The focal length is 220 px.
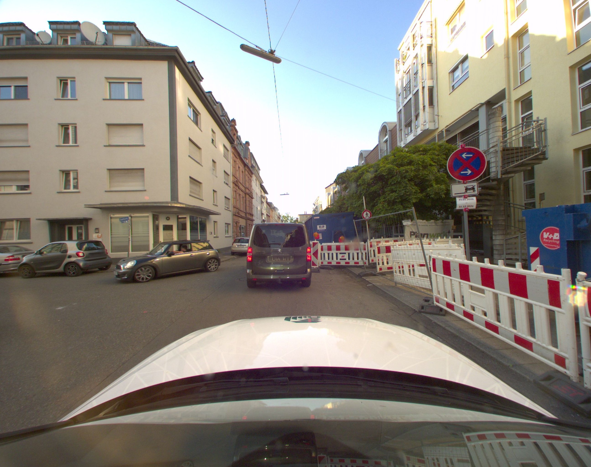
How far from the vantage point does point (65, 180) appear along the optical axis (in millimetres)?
13509

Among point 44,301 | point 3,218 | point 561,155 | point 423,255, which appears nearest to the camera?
point 423,255

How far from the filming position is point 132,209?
43.7 ft

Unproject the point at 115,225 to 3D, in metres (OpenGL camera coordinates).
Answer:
(-11.15, 0.39, -13.38)

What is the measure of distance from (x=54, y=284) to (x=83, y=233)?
9.94 meters

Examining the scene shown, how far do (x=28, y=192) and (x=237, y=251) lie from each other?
1261cm

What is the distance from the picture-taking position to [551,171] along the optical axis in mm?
8272

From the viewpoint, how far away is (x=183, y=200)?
564 inches

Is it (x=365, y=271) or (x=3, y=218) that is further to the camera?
(x=3, y=218)

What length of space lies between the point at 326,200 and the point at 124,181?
5051cm

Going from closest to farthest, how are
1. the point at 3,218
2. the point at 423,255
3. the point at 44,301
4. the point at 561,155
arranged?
the point at 423,255 < the point at 44,301 < the point at 561,155 < the point at 3,218

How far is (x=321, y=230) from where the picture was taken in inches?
451

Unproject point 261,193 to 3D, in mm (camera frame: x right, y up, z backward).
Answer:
(-9359, 9243, -53805)

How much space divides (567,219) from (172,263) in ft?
32.5

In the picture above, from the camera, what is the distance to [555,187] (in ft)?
26.8

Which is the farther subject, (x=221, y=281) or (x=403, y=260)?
(x=221, y=281)

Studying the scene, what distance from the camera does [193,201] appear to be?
1583 centimetres

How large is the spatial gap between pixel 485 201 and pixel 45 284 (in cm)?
1610

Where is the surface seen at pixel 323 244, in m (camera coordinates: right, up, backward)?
(1.05, -0.53, -9.84)

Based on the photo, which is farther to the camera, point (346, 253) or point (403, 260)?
point (346, 253)

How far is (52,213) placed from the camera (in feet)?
42.9

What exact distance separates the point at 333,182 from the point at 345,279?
6244 mm

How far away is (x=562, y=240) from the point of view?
3.04 metres
